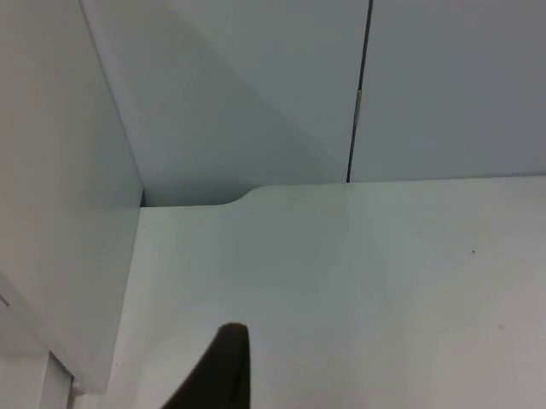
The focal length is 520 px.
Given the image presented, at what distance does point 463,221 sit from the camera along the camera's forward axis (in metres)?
0.605

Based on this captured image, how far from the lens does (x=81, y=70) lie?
0.451 metres

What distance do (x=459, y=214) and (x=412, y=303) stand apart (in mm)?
140

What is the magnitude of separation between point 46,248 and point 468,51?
41.3cm

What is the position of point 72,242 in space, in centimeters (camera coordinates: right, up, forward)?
(-16.1, -1.8, 42.1)

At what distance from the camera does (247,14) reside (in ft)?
1.528

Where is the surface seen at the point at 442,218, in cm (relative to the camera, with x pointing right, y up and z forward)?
(19.9, 0.1, 60.8)

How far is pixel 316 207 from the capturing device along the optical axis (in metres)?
0.624

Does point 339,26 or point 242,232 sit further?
point 242,232

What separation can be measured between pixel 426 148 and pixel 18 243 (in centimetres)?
44.4

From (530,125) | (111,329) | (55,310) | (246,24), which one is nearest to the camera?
(55,310)

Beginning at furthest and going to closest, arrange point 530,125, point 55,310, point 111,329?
1. point 530,125
2. point 111,329
3. point 55,310

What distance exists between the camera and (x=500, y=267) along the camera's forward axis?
22.20 inches

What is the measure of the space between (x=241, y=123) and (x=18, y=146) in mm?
267

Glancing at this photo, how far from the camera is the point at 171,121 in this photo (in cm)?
56.2

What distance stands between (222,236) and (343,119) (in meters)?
0.190

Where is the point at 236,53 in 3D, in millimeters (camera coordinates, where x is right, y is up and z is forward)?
(-33, 159, 497)

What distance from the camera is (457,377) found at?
19.24 inches

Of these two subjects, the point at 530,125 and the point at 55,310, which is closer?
the point at 55,310

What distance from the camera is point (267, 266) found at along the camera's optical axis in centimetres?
57.3

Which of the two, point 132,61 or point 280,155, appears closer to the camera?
point 132,61

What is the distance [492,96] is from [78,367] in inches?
18.78

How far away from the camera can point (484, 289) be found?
0.547 meters
